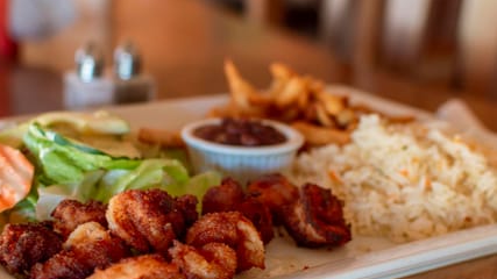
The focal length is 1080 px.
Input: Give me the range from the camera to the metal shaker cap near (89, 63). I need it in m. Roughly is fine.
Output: It's about 0.84 metres away.
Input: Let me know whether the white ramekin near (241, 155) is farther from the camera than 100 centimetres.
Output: No.
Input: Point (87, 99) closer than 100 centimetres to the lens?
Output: Yes.
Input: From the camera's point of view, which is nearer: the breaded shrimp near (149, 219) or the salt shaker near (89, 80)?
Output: The breaded shrimp sits closer.
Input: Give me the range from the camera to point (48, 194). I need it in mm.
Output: Point (48, 194) sits about 662 millimetres away.
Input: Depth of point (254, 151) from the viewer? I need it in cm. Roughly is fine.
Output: 74 centimetres, roughly.
